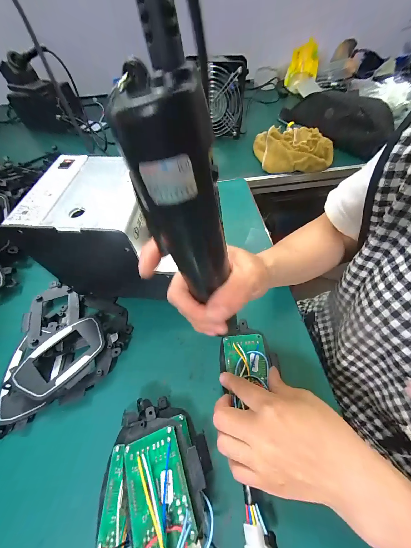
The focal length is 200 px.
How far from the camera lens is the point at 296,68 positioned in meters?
0.637

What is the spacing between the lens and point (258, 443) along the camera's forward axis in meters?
0.164

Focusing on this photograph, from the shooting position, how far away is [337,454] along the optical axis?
0.149 meters

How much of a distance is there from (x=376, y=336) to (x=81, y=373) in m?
0.328

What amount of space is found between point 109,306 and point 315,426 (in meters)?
0.272

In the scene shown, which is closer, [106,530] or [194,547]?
[194,547]

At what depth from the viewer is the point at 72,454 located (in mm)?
215

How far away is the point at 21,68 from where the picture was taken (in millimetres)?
540

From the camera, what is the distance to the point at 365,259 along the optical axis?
0.748 feet

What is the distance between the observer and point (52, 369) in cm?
24.7

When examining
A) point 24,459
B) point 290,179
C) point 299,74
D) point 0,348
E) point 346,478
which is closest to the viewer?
point 346,478

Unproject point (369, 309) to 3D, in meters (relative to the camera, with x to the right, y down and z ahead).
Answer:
(0.175, 0.037, 0.218)

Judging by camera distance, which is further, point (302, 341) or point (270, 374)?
point (302, 341)

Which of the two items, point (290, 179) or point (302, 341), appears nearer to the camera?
point (302, 341)

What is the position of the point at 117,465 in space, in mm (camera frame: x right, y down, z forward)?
(-86, 186, 198)

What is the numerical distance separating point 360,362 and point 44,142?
955 mm

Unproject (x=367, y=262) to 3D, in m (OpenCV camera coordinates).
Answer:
(0.182, -0.013, 0.229)

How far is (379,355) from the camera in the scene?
0.730 feet

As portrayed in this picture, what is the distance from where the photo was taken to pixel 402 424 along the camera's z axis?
0.677ft

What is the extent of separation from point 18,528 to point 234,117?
786mm

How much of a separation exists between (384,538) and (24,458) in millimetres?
315

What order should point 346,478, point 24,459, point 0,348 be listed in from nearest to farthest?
1. point 346,478
2. point 24,459
3. point 0,348

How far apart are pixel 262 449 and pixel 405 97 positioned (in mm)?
871
